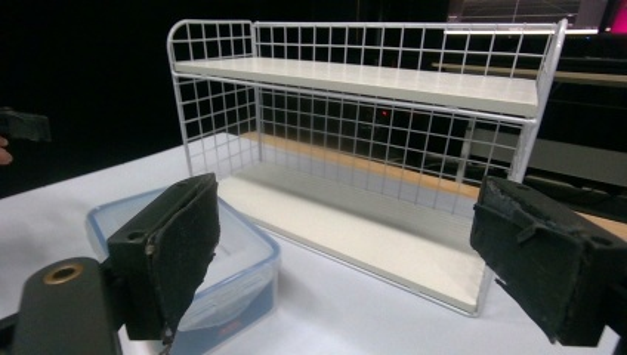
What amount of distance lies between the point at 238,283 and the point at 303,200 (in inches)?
9.08

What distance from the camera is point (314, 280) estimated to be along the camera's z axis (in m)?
0.341

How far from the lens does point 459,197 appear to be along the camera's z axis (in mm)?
498

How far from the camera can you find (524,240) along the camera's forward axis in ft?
0.247

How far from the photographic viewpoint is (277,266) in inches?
11.10

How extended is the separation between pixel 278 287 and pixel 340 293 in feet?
0.209

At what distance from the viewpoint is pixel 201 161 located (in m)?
0.621

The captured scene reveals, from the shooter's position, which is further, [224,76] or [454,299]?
[224,76]

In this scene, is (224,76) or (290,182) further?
(290,182)

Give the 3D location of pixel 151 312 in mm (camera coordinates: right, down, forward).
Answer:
(-33, 28, 66)

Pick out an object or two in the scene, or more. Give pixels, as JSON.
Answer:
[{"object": "rack", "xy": [370, 148]}]

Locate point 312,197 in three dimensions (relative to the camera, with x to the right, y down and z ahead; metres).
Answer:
(0.001, 0.029, 0.481)

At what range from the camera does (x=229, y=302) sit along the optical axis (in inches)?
9.85

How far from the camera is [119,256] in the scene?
62mm

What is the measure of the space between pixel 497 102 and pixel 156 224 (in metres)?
0.246

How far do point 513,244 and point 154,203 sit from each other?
8.9 cm

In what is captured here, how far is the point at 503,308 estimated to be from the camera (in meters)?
0.303

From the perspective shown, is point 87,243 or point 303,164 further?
point 303,164
